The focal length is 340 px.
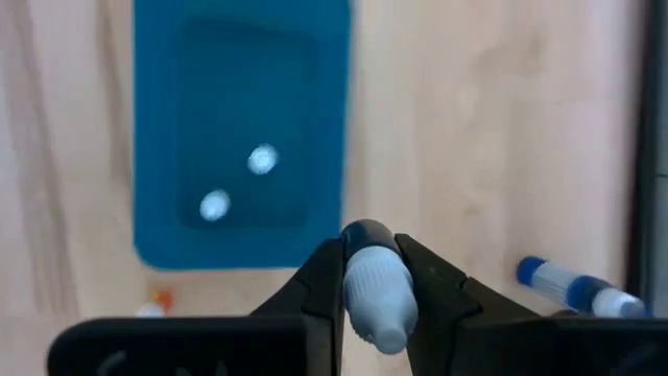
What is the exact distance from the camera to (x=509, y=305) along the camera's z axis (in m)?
0.063

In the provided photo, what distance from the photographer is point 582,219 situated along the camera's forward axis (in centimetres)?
35.9

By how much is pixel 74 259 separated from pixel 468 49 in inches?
14.25

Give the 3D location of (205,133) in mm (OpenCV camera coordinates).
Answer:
(-100, -42, 253)

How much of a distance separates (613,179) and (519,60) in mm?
172

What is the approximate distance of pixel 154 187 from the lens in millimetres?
249

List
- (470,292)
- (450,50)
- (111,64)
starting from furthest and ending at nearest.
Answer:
(450,50), (111,64), (470,292)

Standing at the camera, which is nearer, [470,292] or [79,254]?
[470,292]

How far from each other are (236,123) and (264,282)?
13.0 cm

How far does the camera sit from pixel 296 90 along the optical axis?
0.266m

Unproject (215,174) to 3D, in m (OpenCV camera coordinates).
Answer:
(-0.094, -0.011, 0.258)

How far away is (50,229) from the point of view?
236 millimetres

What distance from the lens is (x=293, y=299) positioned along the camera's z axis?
6.4 cm

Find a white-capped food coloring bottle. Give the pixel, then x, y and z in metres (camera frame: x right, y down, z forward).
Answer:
(376,292), at (0.008, 0.022, 0.073)

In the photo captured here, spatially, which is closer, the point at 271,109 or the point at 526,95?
the point at 271,109

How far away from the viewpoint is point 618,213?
37.1 cm

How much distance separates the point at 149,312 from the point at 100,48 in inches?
7.58

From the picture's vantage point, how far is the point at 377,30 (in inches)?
10.86
